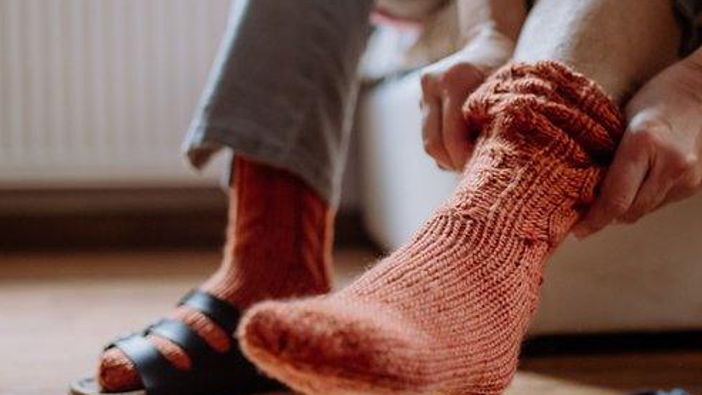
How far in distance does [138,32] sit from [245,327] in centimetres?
134

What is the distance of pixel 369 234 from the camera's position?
6.15 ft

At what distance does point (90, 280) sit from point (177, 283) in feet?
0.41

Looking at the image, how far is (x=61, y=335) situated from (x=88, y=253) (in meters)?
0.69

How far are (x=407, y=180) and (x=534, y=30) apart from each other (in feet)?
2.15

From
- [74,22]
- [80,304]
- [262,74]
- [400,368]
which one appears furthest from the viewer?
[74,22]

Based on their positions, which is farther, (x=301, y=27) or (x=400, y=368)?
(x=301, y=27)

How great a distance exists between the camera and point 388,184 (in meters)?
1.53

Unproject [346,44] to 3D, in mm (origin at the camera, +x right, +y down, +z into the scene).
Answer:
(-3, -124, 903)

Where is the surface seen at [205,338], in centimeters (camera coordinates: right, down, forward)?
(-11, 11, 84)

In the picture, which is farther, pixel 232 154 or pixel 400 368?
pixel 232 154

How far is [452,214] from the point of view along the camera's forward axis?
1.96 ft

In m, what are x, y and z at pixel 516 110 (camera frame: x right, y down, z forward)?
(0.09, -0.05, 0.61)

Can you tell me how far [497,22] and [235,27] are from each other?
0.73 feet

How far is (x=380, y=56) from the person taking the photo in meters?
1.57

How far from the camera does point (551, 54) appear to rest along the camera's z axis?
656 millimetres

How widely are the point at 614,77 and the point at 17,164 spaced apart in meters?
1.32

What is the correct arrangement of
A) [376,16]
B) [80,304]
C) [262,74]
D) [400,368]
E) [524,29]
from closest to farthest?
[400,368] < [524,29] < [262,74] < [376,16] < [80,304]

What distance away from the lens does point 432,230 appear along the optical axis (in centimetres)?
60

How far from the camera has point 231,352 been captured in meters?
0.85

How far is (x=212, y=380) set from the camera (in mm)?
835

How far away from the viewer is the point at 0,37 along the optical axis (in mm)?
1782

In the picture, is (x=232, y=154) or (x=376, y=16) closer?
(x=232, y=154)
